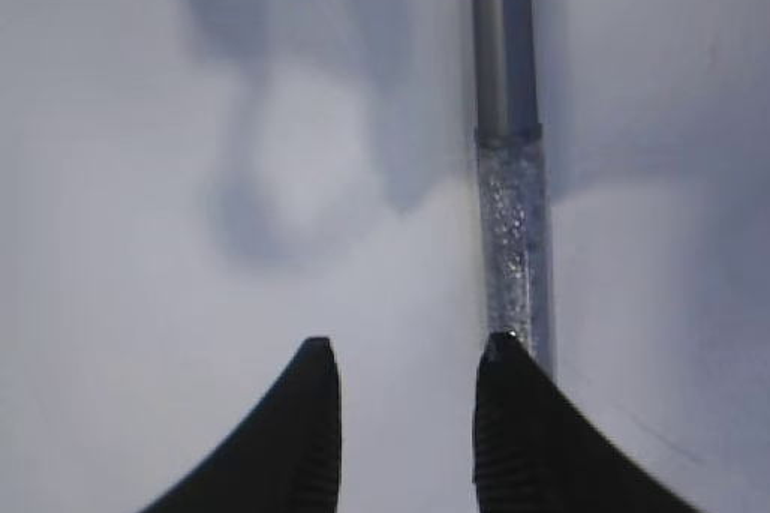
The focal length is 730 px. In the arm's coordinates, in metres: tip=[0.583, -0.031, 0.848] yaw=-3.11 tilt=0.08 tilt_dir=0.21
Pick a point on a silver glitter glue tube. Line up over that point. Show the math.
Silver glitter glue tube: pixel (513, 189)
Going straight down, the gripper lands at: (418, 215)
Gap right in the picture ≈ 0.020 m
Gap up in the picture ≈ 0.010 m
Picture right, in the arm's axes = (cos(yaw), sin(yaw)) = (cos(-3.11), sin(-3.11)) = (-1.000, -0.032)
Picture up, in the arm's axes = (-sin(yaw), cos(yaw)) = (0.032, -1.000)
Move = gap right · picture right + gap up · picture up = 0.020 · (-1.000, -0.032) + 0.010 · (0.032, -1.000) = (-0.020, -0.011) m
Goal = tip + move = (0.583, -0.031) + (-0.020, -0.011) = (0.563, -0.042) m
Length of the move = √((-0.020)² + (-0.011)²) = 0.023 m
Lined up before the move (within 0.02 m)? 0.023 ≥ 0.02, so no
